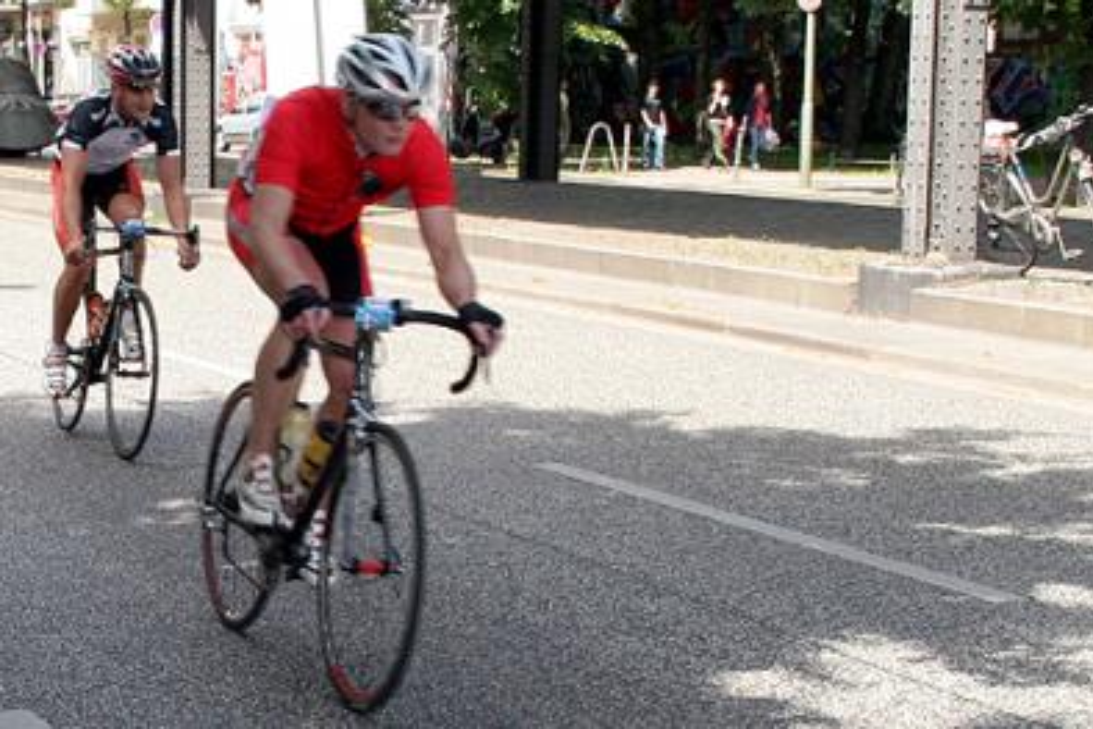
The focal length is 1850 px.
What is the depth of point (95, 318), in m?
8.859
